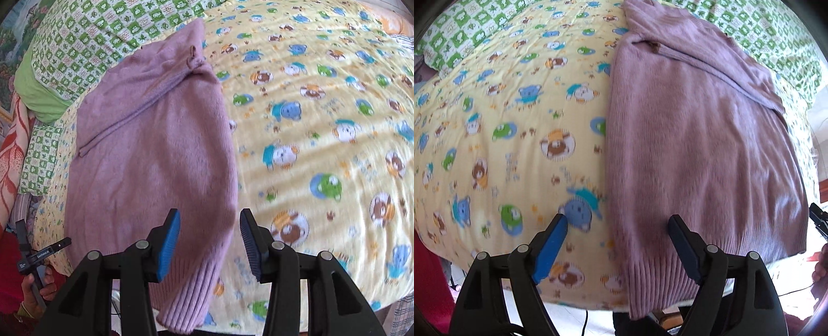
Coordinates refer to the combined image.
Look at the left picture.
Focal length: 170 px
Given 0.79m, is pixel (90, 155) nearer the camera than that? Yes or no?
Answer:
yes
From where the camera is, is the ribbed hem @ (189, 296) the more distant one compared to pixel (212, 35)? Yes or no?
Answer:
no
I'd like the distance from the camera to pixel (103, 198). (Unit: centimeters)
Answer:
Somewhere near 26.4cm.
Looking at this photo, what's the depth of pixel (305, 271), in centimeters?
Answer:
About 6.1cm.
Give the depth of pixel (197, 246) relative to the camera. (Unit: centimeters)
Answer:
I'd say 14.1cm.
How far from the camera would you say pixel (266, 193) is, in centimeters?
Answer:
That's 14.1cm.
